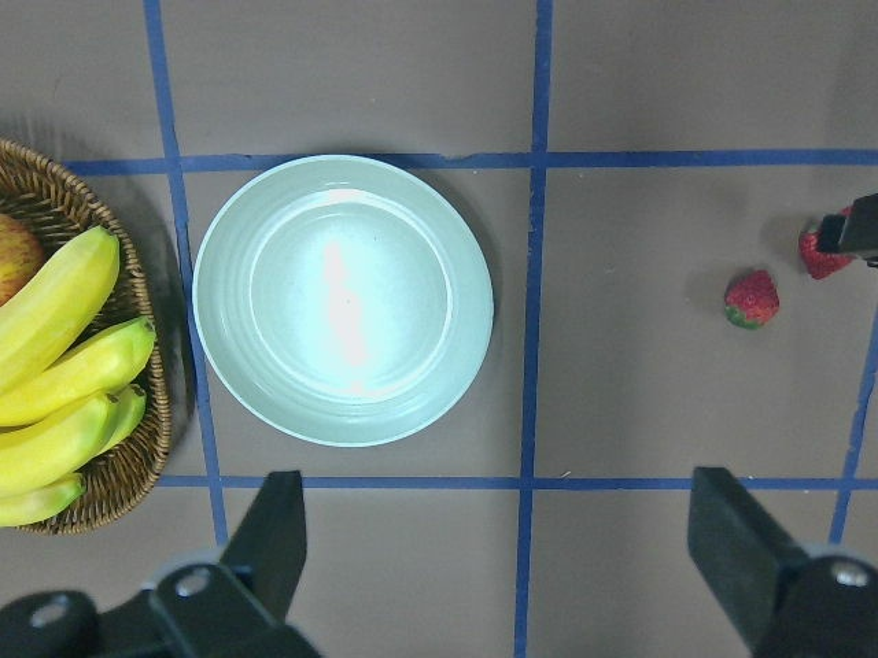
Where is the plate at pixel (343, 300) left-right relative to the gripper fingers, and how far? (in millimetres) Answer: Probably 90 mm left.
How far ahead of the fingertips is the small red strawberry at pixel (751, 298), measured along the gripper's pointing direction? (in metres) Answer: Looks like 0.262 m.
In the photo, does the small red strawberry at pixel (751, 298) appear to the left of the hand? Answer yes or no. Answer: No.
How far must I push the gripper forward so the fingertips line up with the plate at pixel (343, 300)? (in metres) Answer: The plate at pixel (343, 300): 0.281 m.
